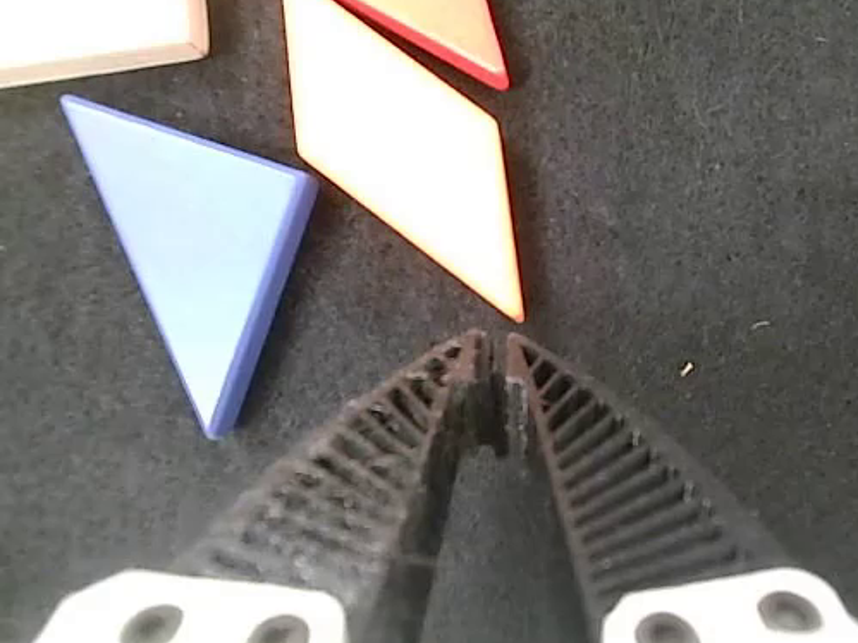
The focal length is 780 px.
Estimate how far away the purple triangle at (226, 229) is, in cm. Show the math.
True size ≈ 3.3 cm
Edge pixels: (133, 271), (316, 190)
Size in pixels = √((316 - 133)² + (271 - 190)²) = 200 px
Depth = focal length × true size / size in pixels = 780 × 3.3 / 200 = 12.9 cm
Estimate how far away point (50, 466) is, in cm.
13.7
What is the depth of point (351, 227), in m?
0.14
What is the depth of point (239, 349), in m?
0.13
